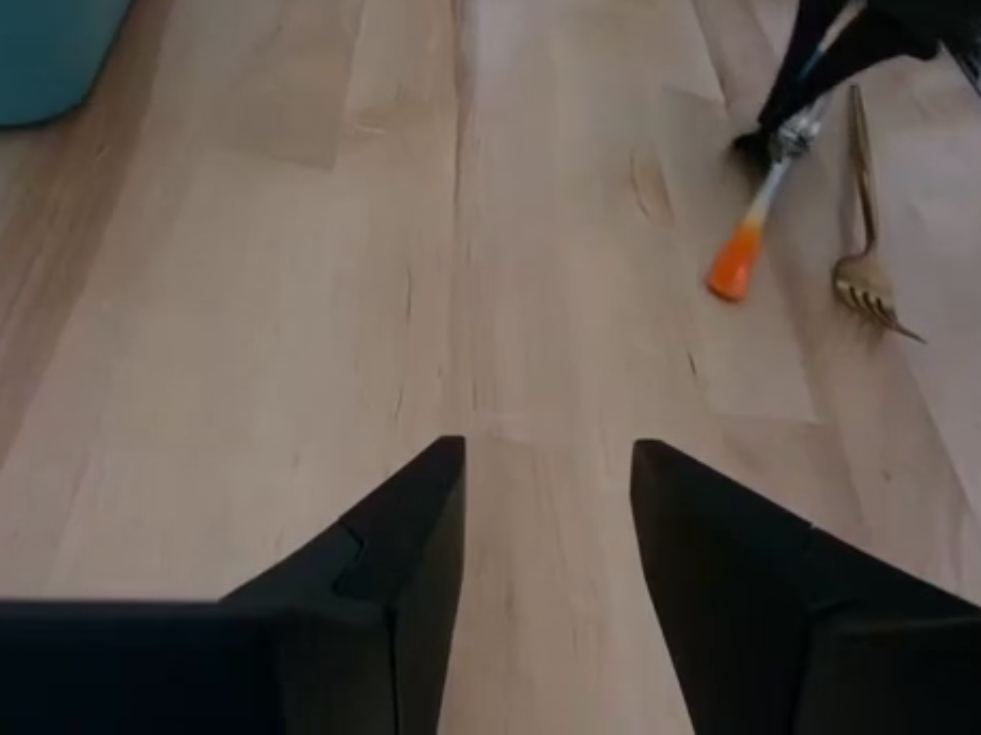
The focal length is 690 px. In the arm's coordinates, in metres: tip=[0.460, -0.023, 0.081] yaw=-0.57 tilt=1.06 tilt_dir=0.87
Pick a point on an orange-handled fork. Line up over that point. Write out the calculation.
Orange-handled fork: at (746, 236)
Going straight down, the gripper lands at: (461, 645)
Gap right in the image ~ 0.113 m
Gap up in the image ~ 0.167 m
Image right, in the arm's axes = (cos(yaw), sin(yaw)) = (cos(-0.57), sin(-0.57)) = (0.842, -0.540)
Image up, in the arm's axes = (-sin(yaw), cos(yaw)) = (0.540, 0.842)
Move = gap right * image right + gap up * image up = 0.113 * (0.842, -0.540) + 0.167 * (0.540, 0.842) = (0.185, 0.080) m
Goal = tip + move = (0.460, -0.023) + (0.185, 0.080) = (0.645, 0.057) m
Length of the move = sqrt(0.185**2 + 0.080**2) = 0.202 m
Lined up before the move (within 0.02 m)? 0.202 >= 0.02, so no
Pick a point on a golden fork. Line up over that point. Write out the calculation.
Golden fork: at (864, 278)
Going straight down, the gripper lands at: (461, 645)
Gap right in the image ~ 0.166 m
Gap up in the image ~ 0.158 m
Image right, in the arm's axes = (cos(yaw), sin(yaw)) = (cos(-0.57), sin(-0.57)) = (0.842, -0.540)
Image up, in the arm's axes = (-sin(yaw), cos(yaw)) = (0.540, 0.842)
Move = gap right * image right + gap up * image up = 0.166 * (0.842, -0.540) + 0.158 * (0.540, 0.842) = (0.225, 0.043) m
Goal = tip + move = (0.460, -0.023) + (0.225, 0.043) = (0.685, 0.020) m
Length of the move = sqrt(0.225**2 + 0.043**2) = 0.229 m
Lined up before the move (within 0.02 m)? 0.229 >= 0.02, so no
